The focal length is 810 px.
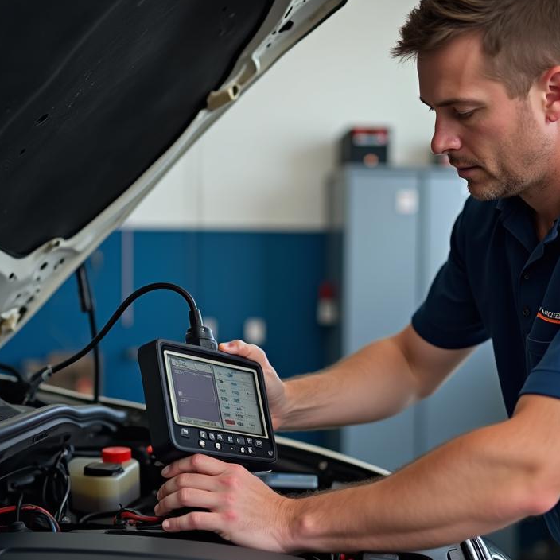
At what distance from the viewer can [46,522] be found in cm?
115

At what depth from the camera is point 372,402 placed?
1.65 meters

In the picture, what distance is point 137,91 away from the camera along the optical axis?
131cm

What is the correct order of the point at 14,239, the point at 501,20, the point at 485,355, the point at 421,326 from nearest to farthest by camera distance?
the point at 501,20, the point at 14,239, the point at 421,326, the point at 485,355

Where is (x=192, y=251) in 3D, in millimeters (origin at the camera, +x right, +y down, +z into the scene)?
(-499, -160, 4675)

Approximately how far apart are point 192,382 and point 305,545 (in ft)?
0.93

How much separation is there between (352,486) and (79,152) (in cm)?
70

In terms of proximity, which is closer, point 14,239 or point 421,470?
point 421,470

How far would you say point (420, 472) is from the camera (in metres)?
0.98

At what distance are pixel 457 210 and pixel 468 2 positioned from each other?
312 cm

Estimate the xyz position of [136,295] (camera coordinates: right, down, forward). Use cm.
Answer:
(-23, 2, 128)

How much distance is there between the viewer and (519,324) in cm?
148

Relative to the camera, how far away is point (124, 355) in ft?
15.0

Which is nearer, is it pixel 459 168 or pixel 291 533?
pixel 291 533

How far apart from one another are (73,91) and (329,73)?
12.3 feet

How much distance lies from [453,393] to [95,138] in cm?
320

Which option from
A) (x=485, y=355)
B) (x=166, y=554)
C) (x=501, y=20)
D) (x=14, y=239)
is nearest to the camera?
(x=166, y=554)

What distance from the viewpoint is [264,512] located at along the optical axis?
1038 mm

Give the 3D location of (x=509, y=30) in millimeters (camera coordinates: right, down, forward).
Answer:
(339, -368, 1197)

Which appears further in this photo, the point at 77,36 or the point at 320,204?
the point at 320,204

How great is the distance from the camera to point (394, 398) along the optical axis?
169 cm

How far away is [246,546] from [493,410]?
3450 millimetres

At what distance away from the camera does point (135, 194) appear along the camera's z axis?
1.57 m
